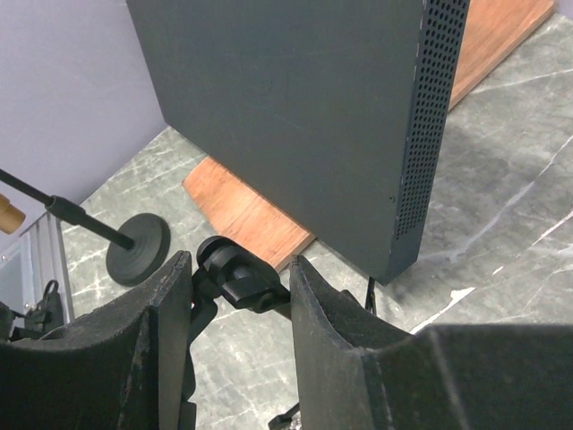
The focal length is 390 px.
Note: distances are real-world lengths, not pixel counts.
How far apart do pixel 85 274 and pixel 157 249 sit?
153 millimetres

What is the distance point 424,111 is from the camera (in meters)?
0.23

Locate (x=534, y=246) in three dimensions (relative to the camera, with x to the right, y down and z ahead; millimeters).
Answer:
(194, 25, 318)

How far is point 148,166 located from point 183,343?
530 millimetres

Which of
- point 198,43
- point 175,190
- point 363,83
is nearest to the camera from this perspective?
point 363,83

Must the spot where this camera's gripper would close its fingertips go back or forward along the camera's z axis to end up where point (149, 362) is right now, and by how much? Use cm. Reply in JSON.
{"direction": "back", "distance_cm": 7.0}

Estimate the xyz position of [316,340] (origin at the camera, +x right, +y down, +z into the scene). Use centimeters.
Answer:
(0.6, 2.5, 7.7)

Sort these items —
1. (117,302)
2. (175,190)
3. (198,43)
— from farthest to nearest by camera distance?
(175,190) > (198,43) > (117,302)

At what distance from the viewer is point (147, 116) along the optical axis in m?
0.67

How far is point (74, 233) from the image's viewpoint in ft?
2.01

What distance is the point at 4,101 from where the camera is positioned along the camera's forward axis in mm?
549

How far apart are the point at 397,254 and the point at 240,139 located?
8.06 inches

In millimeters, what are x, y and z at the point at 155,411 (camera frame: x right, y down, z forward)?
(-29, 43, 83)

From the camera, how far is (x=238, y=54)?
338 millimetres

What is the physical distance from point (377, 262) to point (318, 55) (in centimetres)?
17.2

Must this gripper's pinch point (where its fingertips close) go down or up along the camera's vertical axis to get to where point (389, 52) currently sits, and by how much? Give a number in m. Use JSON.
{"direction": "up", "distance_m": 0.107}

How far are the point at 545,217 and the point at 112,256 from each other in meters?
0.49

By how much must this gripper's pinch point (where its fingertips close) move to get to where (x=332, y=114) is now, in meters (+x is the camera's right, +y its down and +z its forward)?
(0.049, -0.089, 0.128)

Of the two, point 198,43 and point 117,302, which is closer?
point 117,302

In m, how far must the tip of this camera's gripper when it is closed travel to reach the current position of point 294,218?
0.26

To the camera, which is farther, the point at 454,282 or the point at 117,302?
the point at 454,282

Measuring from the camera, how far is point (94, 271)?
548 mm

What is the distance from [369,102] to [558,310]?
20.7 centimetres

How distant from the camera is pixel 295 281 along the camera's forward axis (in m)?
0.12

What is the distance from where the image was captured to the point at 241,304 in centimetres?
13.7

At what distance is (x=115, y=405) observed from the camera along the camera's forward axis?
6.1 centimetres

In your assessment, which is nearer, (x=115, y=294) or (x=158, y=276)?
(x=158, y=276)
